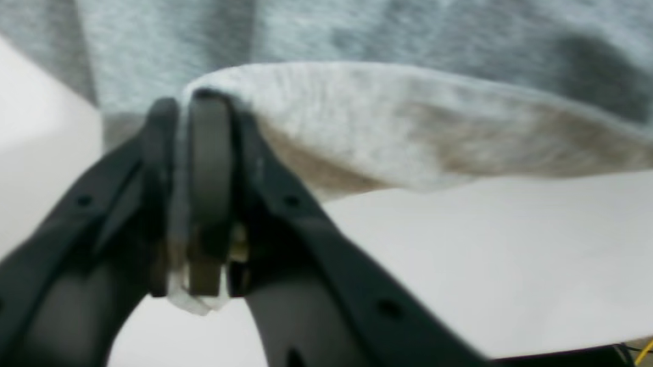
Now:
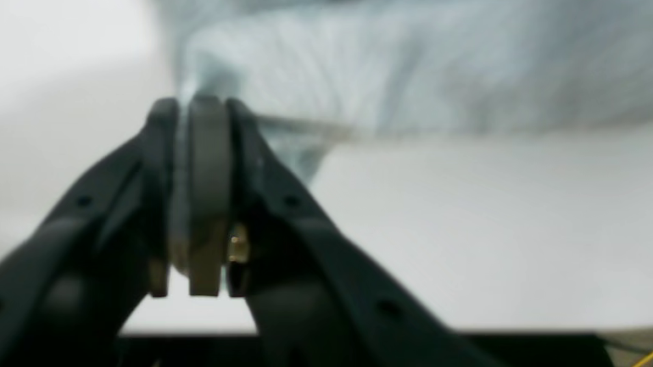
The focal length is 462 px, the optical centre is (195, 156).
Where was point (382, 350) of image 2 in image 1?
on the gripper
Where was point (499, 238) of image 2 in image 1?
[433, 280]
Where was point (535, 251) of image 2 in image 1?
[465, 288]
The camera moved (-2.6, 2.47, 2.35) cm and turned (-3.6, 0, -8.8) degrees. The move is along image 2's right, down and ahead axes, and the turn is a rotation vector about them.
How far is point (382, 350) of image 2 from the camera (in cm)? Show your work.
Match in image 1: it moves with the camera, so can't triangulate
Depth by eye ≈ 5.5 cm
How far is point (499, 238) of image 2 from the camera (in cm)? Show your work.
Match in image 1: (433, 280)
Lens distortion: small
Corrected for the turn = (433, 280) rotated by (3.6, 0, 8.8) degrees = (410, 284)
Parallax in x = 410 − 499 = -89 px
Pixels from centre = 410 − 195 = 215 px
Depth = (focal length × move right − pixels from centre × move ahead) / parallax = (462 × (-2.6) − 215 × 2.35) / (-89) = (-1201.2 − 505.25) / (-89) = -1706.45 / (-89) = 19.2 cm
